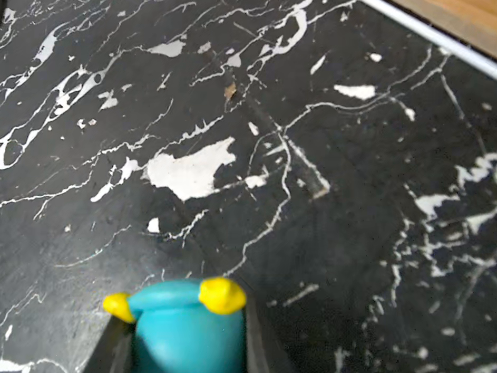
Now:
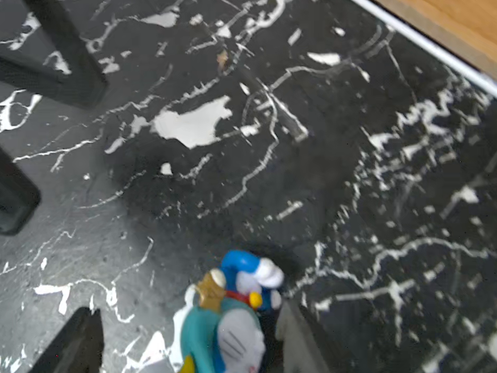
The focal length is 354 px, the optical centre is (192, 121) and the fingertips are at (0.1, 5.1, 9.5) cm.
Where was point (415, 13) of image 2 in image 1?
[478, 32]
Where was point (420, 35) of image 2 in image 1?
[488, 60]
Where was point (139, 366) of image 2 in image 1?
out of view
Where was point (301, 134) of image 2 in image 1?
[321, 189]
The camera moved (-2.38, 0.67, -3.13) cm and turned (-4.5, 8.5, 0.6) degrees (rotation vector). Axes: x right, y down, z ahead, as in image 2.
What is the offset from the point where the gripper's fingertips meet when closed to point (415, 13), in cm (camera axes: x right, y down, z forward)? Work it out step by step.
In image 1: (478, 32)
Lens distortion: small
Corrected for the turn = (478, 32) rotated by (4.5, -8.5, -0.6) degrees = (404, 10)
Shift in x = 404 - 415 = -11 px
Pixels from centre = 404 - 192 = 212 px
Depth = (focal length * move right - pixels from centre * move ahead) / shift = (354 * (-2.38) - 212 * (-3.13)) / (-11) = (-842.52 - (-663.56)) / (-11) = -178.96 / (-11) = 16.3 cm
Right of the camera ~ 10.3 cm
Down from the camera ~ -4.6 cm
From the fingertips = (right, down, depth) - fingertips = (10.3, -4.6, 16.3) - (0.1, 5.1, 9.5) = (10.2, -9.7, 6.8) cm
If I closed now, would that point be between the fingertips? no
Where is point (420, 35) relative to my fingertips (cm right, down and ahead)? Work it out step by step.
In image 1: (488, 60)
Lens distortion: small
Corrected for the turn = (488, 60) rotated by (4.5, -8.5, -0.6) degrees = (411, 36)
Shift in x = 411 - 420 = -9 px, too small to triangulate
Depth by eye ~ 17.3 cm
Right of the camera ~ 11.2 cm
Down from the camera ~ -4.0 cm
From the fingertips = (right, down, depth) - fingertips = (11.2, -4.0, 17.3) - (0.1, 5.1, 9.5) = (11.1, -9.1, 7.8) cm
If I closed now, would that point be between the fingertips? no
